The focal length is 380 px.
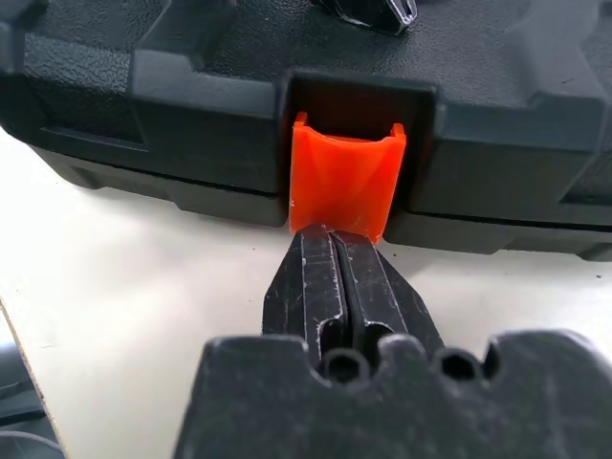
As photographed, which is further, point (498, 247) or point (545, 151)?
point (498, 247)

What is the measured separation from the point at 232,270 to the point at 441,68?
3.39 inches

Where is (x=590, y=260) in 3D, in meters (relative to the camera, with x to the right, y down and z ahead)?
(0.099, 0.011, 0.127)

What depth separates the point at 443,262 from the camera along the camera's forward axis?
0.420ft

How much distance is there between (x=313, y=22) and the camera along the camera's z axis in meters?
0.10

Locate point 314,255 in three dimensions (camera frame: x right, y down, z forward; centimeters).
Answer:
(0.3, 0.6, 7.8)

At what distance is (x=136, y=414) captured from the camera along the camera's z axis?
10.4cm

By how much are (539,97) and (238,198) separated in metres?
0.08

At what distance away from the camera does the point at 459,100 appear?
3.30 inches

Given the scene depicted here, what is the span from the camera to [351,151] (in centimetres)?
8.6

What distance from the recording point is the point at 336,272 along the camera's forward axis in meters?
0.07

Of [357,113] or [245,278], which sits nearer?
[357,113]

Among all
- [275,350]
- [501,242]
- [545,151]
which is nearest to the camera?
[275,350]

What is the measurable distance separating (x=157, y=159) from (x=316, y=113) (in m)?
0.04

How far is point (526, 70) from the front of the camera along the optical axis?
0.09 m

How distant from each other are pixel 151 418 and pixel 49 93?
9.0 centimetres

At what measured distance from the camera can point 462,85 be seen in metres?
0.09

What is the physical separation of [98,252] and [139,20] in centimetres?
7.7

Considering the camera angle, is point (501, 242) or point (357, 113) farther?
point (501, 242)

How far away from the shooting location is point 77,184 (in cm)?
13.7

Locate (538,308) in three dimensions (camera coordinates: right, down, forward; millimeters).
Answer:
(75, 25, 119)

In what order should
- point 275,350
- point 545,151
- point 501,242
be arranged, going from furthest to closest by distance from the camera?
point 501,242 > point 545,151 > point 275,350

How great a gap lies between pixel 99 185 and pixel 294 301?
4.19 inches
